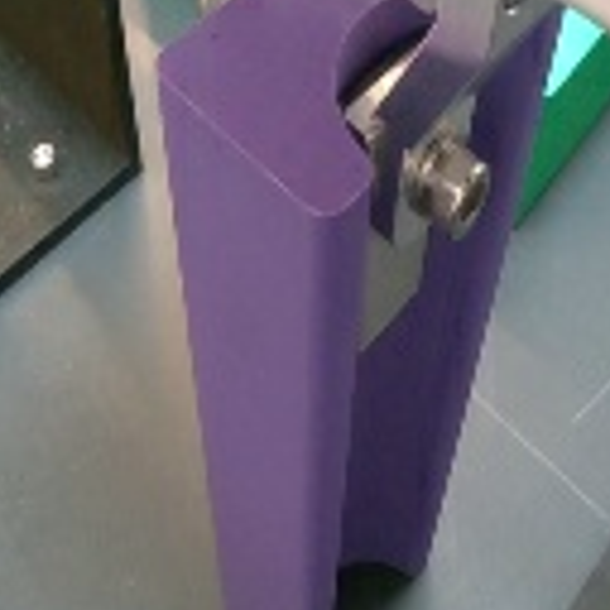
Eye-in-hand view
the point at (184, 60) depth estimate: 12 cm
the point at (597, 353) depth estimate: 28 cm
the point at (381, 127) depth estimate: 12 cm
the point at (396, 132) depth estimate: 12 cm
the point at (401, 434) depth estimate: 21 cm
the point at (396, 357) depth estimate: 19 cm
